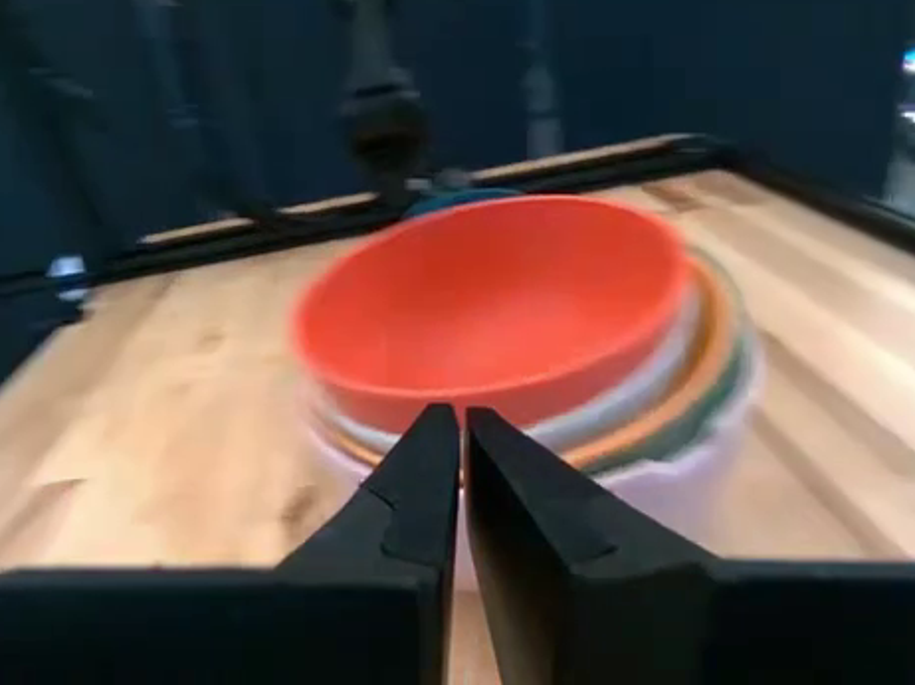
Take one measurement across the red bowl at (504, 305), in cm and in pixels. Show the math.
True size ≈ 14.0 cm
Edges: (295, 323), (682, 300)
Apparent size = √((682 - 295)² + (323 - 300)²) = 388 px
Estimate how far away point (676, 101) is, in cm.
156.9
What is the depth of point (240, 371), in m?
0.503
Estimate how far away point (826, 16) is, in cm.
147.3
